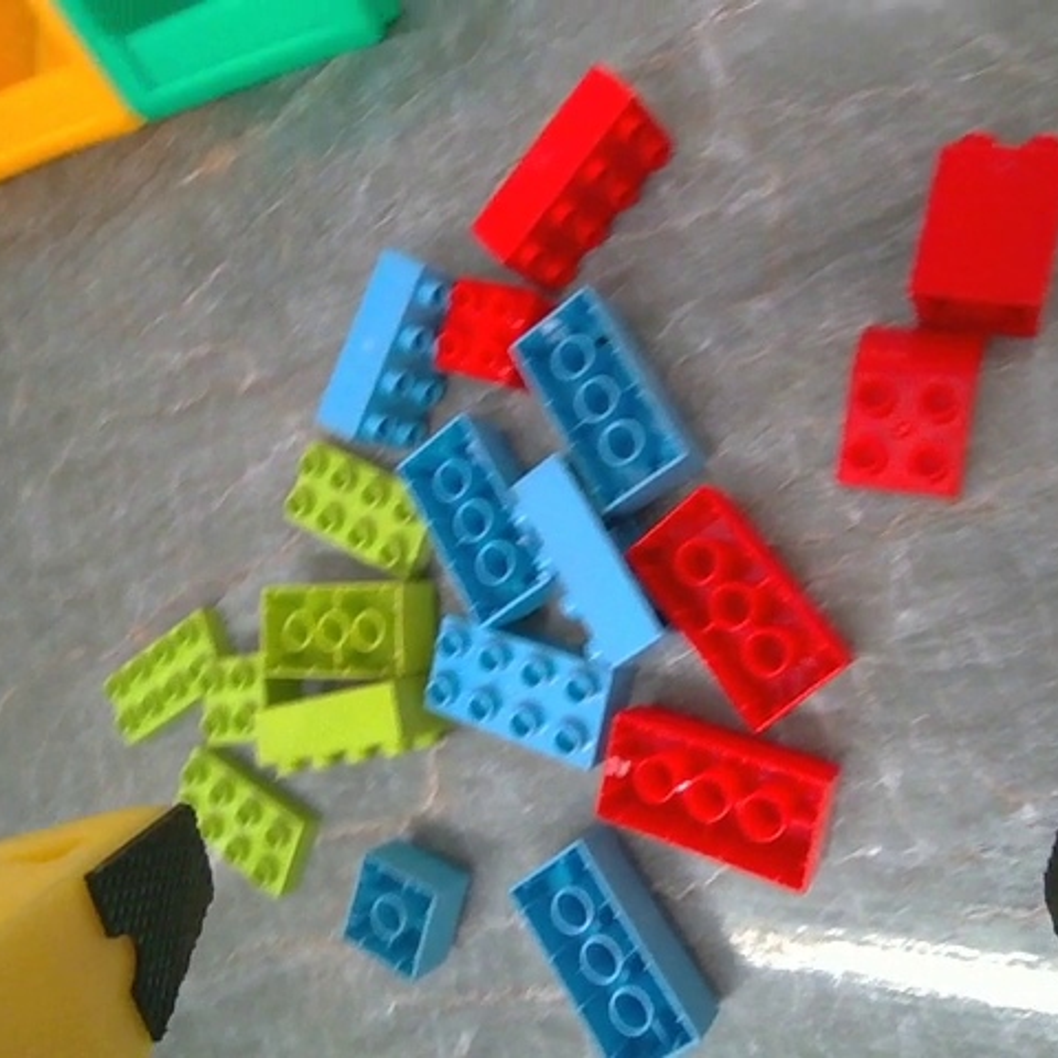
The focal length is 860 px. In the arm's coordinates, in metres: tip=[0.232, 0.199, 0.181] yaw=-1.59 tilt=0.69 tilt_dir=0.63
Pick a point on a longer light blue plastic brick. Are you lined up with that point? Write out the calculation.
Longer light blue plastic brick: pixel (629, 975)
Going straight down, the gripper lands at: (888, 685)
Offset right in the picture ≈ -0.072 m
Offset up in the picture ≈ -0.086 m
Picture right, in the arm's axes = (cos(yaw), sin(yaw)) = (cos(-1.59), sin(-1.59)) = (-0.019, -1.000)
Picture up, in the arm's axes = (-sin(yaw), cos(yaw)) = (1.000, -0.019)
Move = offset right × picture right + offset up × picture up = -0.072 × (-0.019, -1.000) + (-0.086) × (1.000, -0.019) = (-0.085, 0.074) m
New position = tip + move = (0.232, 0.199) + (-0.085, 0.074) = (0.147, 0.273) m
Distance to move = √((-0.085)² + 0.074²) = 0.113 m
Lined up (within 0.02 m)? 0.113 ≥ 0.02, so no
